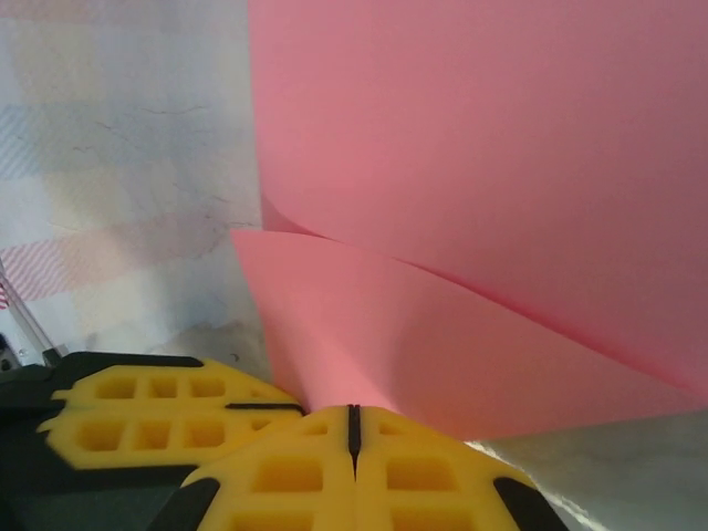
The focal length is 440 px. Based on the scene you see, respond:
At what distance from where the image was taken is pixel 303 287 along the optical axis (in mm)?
115

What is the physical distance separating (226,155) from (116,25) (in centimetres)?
6.8

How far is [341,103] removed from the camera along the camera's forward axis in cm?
8.8

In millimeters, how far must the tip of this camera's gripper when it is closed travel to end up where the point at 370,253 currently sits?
38

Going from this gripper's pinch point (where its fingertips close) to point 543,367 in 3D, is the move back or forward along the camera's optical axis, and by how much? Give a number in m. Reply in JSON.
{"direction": "back", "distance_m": 0.018}

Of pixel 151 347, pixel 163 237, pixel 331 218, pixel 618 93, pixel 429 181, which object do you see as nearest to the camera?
pixel 618 93

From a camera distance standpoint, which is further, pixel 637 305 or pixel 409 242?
pixel 409 242

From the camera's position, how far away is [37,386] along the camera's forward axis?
0.114m

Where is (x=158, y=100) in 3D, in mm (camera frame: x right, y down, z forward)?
(-61, -53, 138)

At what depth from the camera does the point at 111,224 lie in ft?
0.668

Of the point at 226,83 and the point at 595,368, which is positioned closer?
the point at 595,368

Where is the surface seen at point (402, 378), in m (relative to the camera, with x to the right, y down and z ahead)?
(0.012, 0.026, 0.099)

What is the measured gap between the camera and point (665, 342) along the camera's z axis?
0.061 metres

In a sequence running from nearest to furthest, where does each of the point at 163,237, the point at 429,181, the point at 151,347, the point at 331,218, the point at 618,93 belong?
the point at 618,93 → the point at 429,181 → the point at 331,218 → the point at 163,237 → the point at 151,347

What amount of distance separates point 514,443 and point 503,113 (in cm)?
6.0

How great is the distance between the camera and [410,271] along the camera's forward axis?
8.8 centimetres

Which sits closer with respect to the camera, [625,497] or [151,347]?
[625,497]

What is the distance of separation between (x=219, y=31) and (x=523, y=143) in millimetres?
82

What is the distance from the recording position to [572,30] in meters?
0.057

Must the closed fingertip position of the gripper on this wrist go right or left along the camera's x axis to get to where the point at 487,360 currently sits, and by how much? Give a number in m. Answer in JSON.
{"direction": "right", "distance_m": 0.025}

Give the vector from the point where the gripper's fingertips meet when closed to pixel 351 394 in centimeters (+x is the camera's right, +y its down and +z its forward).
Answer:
(-0.1, -0.2, 2.2)

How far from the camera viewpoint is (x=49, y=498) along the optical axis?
0.288ft

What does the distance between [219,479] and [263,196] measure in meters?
0.072

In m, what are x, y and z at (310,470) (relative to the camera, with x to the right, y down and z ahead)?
(-0.006, 0.033, 0.071)

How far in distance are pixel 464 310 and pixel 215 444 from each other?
0.252 ft

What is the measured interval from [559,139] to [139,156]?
148mm

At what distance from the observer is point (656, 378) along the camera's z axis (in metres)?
0.063
